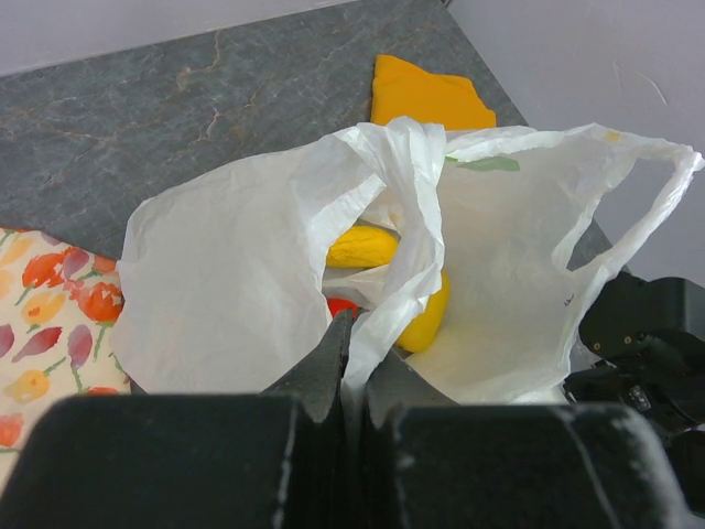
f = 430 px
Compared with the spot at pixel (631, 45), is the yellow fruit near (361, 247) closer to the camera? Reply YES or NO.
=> YES.
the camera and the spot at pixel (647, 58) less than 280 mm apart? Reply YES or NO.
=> NO.
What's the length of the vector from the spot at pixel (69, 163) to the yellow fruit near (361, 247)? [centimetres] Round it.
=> 31
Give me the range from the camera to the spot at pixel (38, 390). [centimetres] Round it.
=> 34
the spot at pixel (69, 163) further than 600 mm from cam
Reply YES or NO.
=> NO.
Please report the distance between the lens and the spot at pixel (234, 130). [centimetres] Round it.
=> 51
